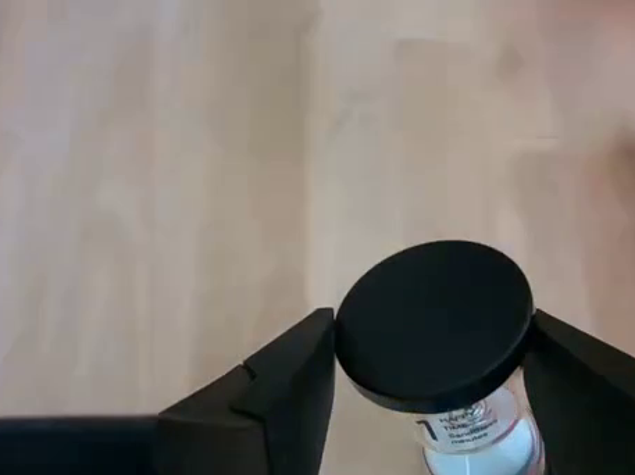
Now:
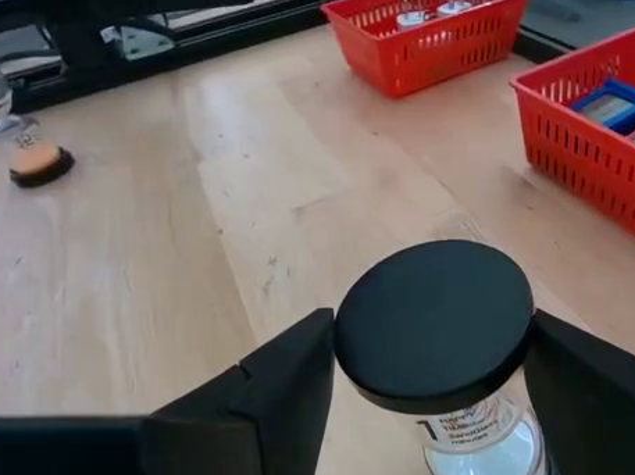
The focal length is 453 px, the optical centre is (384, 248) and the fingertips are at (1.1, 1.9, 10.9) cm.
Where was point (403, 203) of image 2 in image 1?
[511, 100]
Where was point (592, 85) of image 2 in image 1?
out of view
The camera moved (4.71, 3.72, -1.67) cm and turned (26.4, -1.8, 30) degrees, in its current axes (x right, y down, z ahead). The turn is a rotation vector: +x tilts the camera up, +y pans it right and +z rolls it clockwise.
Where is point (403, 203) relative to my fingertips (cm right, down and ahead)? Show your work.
In image 1: (511, 100)
Lens distortion: small
With the camera's turn undone = (511, 100) rotated by (-26.4, 1.8, -30) degrees = (483, 260)
Shift in x = 483 - 403 = 80 px
Pixels from centre = 483 - 384 = 99 px
Depth = (focal length × move right - pixels from centre × move ahead) / shift = (453 × 4.71 - 99 × (-1.67)) / 80 = (2133.63 - (-165.33)) / 80 = 2298.96 / 80 = 28.7 cm
Right of the camera = (x - centre x) × depth / focal length = (403 - 384) × 28.7 / 453 = 1.2 cm
Down from the camera = (y - centre y) × depth / focal length = (203 - 248) × 28.7 / 453 = -2.9 cm
From the fingertips = (right, down, depth) - fingertips = (1.2, -2.9, 28.7) - (1.1, 1.9, 10.9) = (0.1, -4.8, 17.8) cm
Between the fingers? no
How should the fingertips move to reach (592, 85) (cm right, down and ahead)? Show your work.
In image 1: out of view, so can't triangulate
Estimated depth ≈ 29.4 cm
Right of the camera ≈ 13.7 cm
Down from the camera ≈ -10.7 cm
From the fingertips = (right, down, depth) - fingertips = (13.7, -10.7, 29.4) - (1.1, 1.9, 10.9) = (12.6, -12.6, 18.5) cm
Between the fingers? no
